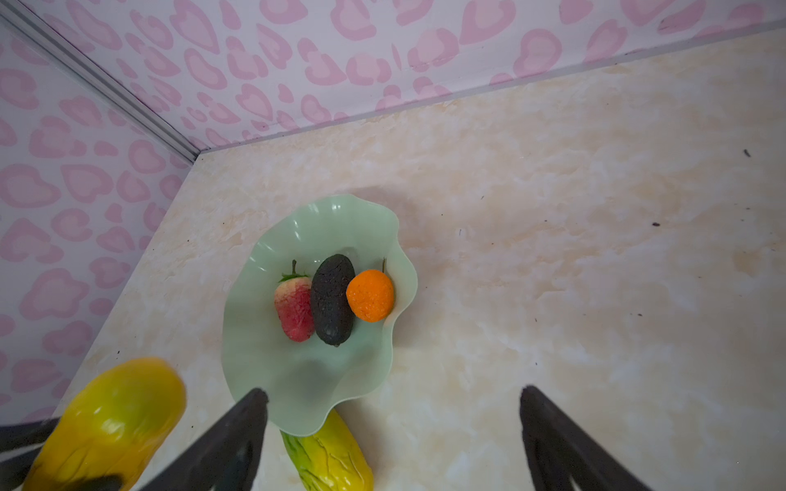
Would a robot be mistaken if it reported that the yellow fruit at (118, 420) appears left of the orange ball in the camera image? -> No
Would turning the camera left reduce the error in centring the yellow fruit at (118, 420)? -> Yes
